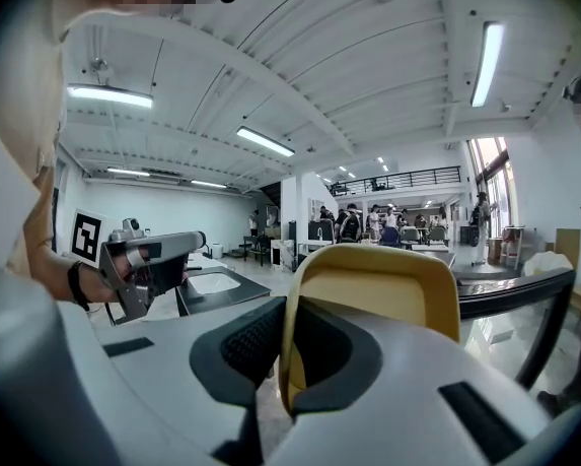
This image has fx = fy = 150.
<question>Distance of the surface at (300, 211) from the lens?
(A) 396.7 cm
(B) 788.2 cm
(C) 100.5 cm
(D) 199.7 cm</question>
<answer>A</answer>
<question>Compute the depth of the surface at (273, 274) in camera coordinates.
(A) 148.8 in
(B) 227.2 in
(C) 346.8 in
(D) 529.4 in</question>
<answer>A</answer>
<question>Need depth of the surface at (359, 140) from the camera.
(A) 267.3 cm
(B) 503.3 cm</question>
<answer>A</answer>
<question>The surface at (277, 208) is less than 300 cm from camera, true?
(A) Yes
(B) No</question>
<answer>B</answer>
